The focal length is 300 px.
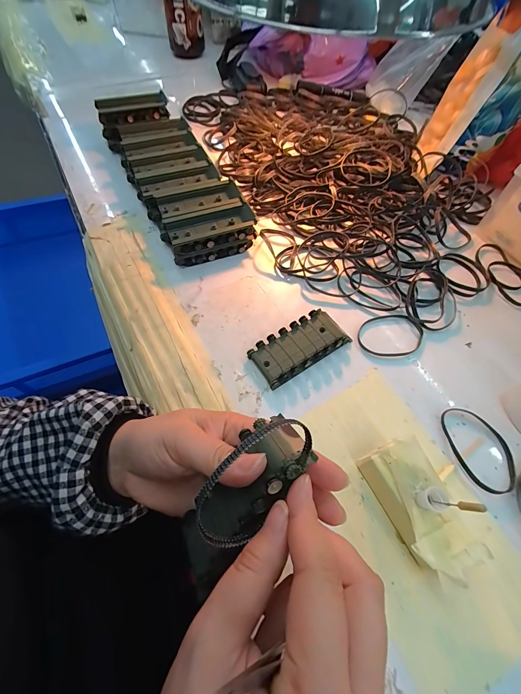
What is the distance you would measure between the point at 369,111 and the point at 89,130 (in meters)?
0.461

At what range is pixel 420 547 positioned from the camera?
18.3cm

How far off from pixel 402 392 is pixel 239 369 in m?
0.150

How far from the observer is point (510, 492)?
232 mm

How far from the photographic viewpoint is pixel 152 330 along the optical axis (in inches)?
11.29

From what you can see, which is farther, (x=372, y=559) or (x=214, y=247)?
(x=214, y=247)

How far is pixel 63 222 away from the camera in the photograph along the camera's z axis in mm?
572

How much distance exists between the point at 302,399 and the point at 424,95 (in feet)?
2.157

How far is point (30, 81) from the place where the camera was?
21.72 inches

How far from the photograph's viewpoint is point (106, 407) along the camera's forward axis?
216 millimetres

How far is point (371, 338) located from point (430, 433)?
99 mm

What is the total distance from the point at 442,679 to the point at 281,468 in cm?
17.1

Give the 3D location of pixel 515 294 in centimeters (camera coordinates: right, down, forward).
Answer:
(29.0, -5.9, 34.1)

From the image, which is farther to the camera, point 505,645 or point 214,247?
point 214,247

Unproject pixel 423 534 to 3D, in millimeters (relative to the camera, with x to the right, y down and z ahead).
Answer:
(103, 119, 189)

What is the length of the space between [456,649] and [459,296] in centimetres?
30.1

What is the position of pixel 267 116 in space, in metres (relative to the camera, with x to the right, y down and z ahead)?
(0.011, -0.360, 0.468)

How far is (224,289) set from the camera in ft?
1.069

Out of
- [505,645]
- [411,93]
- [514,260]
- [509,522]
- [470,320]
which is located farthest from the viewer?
[411,93]

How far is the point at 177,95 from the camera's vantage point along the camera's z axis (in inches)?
27.54

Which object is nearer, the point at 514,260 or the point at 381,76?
the point at 514,260

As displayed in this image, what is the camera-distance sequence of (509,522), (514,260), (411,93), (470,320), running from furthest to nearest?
(411,93) → (514,260) → (470,320) → (509,522)

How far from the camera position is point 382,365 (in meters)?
0.286
